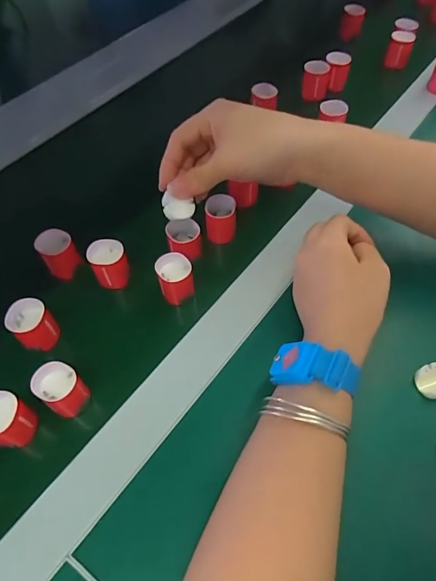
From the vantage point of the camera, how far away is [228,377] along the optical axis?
30.2 cm

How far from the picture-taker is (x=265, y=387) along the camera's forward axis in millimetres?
292

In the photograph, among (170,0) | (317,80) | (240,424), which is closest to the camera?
(240,424)

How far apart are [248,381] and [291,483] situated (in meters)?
0.09

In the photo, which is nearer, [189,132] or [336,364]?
[336,364]

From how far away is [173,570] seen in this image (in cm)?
23.2

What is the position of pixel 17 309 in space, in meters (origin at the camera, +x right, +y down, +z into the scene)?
(-0.158, 0.016, 0.327)

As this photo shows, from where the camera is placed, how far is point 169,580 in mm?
229

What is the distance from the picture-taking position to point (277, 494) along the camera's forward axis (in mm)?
215

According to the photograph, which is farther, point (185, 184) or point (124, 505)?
point (185, 184)

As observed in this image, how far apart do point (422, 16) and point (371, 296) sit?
60.1cm

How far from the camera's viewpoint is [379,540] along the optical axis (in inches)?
9.68

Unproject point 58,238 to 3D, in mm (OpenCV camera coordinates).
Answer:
(-139, -44, 365)

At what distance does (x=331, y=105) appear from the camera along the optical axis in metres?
0.46

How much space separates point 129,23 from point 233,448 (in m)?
1.17

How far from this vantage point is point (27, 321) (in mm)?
331

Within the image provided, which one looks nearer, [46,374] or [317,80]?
[46,374]

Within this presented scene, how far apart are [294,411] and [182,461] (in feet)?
0.29

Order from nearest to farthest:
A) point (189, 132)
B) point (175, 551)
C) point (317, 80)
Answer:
point (175, 551)
point (189, 132)
point (317, 80)

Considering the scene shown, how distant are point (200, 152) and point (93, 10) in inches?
33.22

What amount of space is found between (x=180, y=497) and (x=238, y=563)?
73 mm

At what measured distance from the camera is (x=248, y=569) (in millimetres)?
188

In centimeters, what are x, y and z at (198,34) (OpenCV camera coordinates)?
(-2.7, -37.7, 62.4)
